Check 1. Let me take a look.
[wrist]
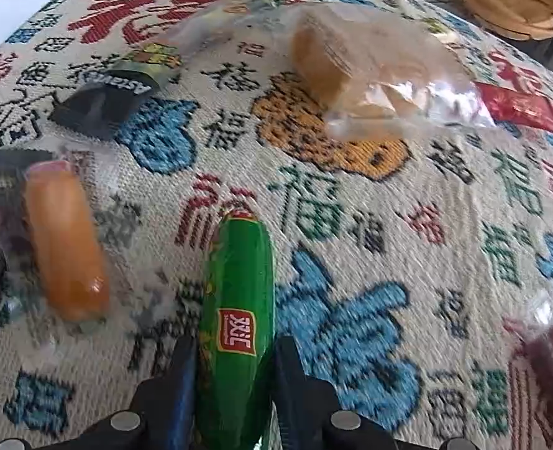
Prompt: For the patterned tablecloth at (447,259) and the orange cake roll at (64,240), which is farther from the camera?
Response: The patterned tablecloth.

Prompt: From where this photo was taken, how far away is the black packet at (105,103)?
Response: Approximately 16.1 cm.

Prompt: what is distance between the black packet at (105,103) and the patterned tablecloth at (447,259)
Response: Approximately 17.8 cm.

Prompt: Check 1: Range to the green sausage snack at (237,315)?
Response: Approximately 11.0 cm.

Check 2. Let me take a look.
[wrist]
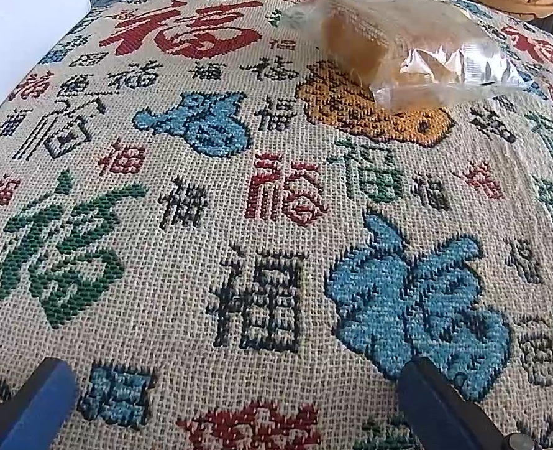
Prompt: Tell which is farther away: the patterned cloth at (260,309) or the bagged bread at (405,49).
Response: The bagged bread.

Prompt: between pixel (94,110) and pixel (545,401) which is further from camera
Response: Pixel (94,110).

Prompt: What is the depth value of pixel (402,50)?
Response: Approximately 16.3 cm.

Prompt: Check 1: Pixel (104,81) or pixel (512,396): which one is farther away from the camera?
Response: Pixel (104,81).

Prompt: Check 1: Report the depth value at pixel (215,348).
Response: Approximately 10.3 cm.

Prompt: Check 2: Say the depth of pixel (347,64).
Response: Approximately 20.7 cm.

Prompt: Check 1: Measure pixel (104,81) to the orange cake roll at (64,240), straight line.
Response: Approximately 9.8 cm.

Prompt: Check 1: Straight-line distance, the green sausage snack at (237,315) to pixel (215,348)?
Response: Approximately 1.2 cm.

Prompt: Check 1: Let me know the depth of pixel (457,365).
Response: Approximately 14.1 cm.

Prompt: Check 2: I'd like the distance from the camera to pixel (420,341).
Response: Approximately 11.8 cm.

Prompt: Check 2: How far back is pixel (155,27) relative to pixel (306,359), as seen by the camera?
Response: Approximately 14.1 cm.

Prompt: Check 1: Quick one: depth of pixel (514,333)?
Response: Approximately 15.7 cm.

